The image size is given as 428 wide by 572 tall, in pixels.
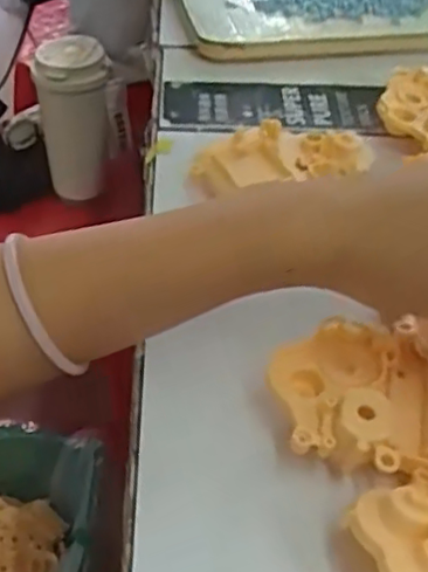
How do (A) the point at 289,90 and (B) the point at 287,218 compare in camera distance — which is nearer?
(B) the point at 287,218

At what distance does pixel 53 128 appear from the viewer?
0.890 metres

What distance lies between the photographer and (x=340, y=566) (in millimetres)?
270

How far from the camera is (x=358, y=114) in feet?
1.666

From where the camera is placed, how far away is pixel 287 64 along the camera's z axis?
556 millimetres

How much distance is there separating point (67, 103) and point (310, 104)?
0.430 meters

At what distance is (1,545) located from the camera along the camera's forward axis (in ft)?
3.214

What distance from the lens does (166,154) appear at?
0.466 metres

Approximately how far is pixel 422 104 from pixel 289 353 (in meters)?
0.245

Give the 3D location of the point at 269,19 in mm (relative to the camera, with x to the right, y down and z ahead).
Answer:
(43, -215, 623)

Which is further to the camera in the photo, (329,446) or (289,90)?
(289,90)

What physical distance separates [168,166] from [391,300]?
0.703 feet

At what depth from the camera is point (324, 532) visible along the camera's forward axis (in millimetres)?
279

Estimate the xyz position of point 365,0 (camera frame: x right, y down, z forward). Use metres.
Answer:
(0.121, -0.231, 0.635)

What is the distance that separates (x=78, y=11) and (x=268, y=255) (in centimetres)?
113.4

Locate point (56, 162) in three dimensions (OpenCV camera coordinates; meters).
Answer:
(-0.200, -0.156, 0.929)

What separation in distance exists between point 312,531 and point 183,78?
35.6 centimetres

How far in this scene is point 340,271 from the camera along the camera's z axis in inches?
11.34

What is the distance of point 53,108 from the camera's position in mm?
864

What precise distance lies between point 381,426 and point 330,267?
63 millimetres
